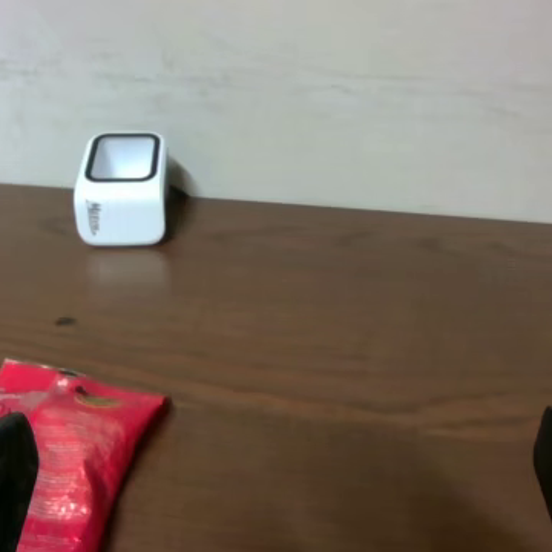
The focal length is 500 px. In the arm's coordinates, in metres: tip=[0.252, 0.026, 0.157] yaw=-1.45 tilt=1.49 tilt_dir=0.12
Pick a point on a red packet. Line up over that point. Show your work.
Red packet: pixel (89, 416)
Going straight down, the gripper lands: below the image
Error right in the image ~ -0.103 m
Error up in the image ~ 0.132 m
Image right, in the arm's axes = (cos(yaw), sin(yaw)) = (cos(-1.45), sin(-1.45)) = (0.121, -0.993)
Image up, in the arm's axes = (-sin(yaw), cos(yaw)) = (0.993, 0.121)
Move = error right * image right + error up * image up = -0.103 * (0.121, -0.993) + 0.132 * (0.993, 0.121) = (0.119, 0.118) m
New position = tip + move = (0.252, 0.026) + (0.119, 0.118) = (0.371, 0.144) m
Distance to move = sqrt(0.119**2 + 0.118**2) = 0.168 m
Lined up to begin with (within 0.02 m)? 0.168 >= 0.02, so no
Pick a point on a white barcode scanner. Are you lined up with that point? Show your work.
White barcode scanner: pixel (120, 186)
Going straight down, the gripper lands: below the image
Error right in the image ~ -0.154 m
Error up in the image ~ 0.394 m
Image right, in the arm's axes = (cos(yaw), sin(yaw)) = (cos(-1.45), sin(-1.45)) = (0.121, -0.993)
Image up, in the arm's axes = (-sin(yaw), cos(yaw)) = (0.993, 0.121)
Move = error right * image right + error up * image up = -0.154 * (0.121, -0.993) + 0.394 * (0.993, 0.121) = (0.373, 0.201) m
New position = tip + move = (0.252, 0.026) + (0.373, 0.201) = (0.625, 0.227) m
Distance to move = sqrt(0.373**2 + 0.201**2) = 0.424 m
Lined up (within 0.02 m)? 0.424 >= 0.02, so no
